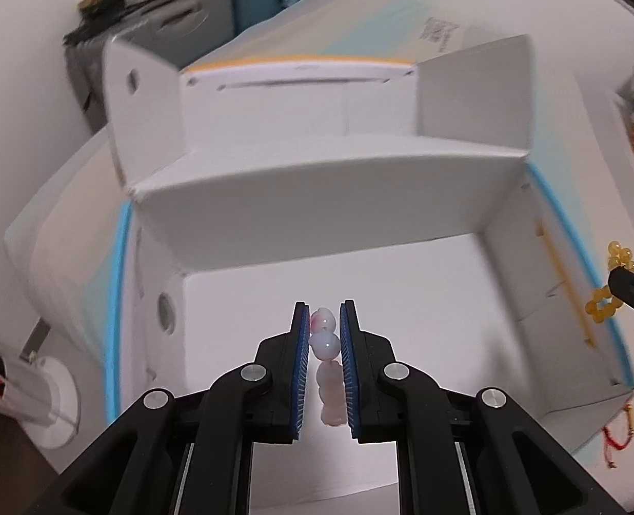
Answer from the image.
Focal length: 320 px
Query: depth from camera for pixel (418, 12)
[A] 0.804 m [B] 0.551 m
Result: [A] 0.804 m
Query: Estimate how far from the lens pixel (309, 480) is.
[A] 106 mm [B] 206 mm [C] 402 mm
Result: [B] 206 mm
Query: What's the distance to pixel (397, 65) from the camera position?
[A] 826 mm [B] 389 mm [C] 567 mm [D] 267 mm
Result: [B] 389 mm
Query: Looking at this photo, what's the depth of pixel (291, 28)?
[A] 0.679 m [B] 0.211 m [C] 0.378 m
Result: [A] 0.679 m
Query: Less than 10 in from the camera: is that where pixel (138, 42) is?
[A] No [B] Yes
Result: [A] No
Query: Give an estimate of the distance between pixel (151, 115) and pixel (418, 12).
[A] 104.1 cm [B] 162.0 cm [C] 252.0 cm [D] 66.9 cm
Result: [A] 104.1 cm
